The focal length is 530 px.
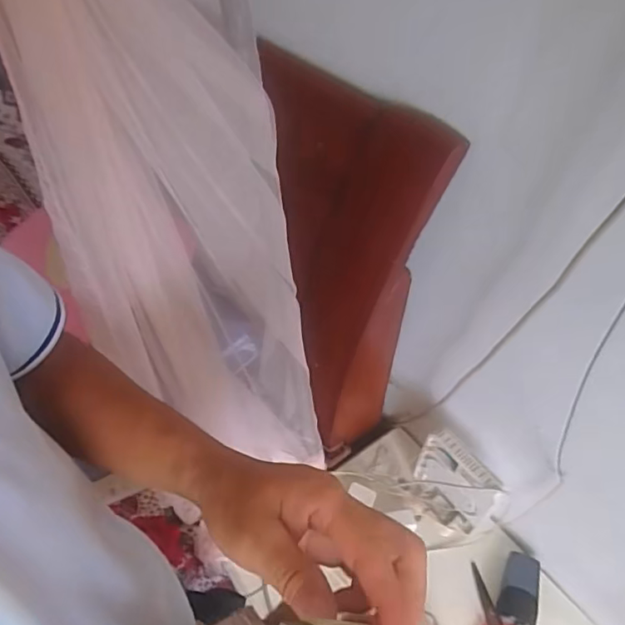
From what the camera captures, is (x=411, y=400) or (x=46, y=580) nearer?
(x=46, y=580)

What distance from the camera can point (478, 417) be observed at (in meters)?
0.863

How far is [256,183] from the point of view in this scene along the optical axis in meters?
0.489

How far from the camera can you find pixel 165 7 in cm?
34.0

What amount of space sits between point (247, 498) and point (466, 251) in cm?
59.4

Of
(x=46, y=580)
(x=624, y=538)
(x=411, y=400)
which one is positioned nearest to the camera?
(x=46, y=580)

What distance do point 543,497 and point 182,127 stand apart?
2.268 ft

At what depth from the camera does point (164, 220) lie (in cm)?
47.5

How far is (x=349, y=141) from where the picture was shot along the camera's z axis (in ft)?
2.343

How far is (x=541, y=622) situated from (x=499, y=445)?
0.853 feet

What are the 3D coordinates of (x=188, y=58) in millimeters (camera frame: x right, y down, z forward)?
(-92, -188, 378)

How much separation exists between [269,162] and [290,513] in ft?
1.025

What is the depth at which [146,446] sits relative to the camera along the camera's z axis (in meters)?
0.349

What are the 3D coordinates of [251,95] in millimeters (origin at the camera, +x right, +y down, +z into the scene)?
(-51, -180, 428)

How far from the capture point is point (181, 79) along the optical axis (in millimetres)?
389

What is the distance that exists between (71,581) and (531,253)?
0.611 meters

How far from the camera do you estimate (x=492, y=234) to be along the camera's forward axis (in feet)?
2.455

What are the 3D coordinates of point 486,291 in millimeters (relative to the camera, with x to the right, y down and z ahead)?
(237, -30, 752)

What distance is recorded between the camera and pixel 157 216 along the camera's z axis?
0.468 meters

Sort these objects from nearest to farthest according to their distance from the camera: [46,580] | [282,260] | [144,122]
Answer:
[46,580], [144,122], [282,260]

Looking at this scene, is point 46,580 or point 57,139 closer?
point 46,580

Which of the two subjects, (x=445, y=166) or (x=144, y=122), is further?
(x=445, y=166)

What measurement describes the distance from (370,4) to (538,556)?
2.694 feet
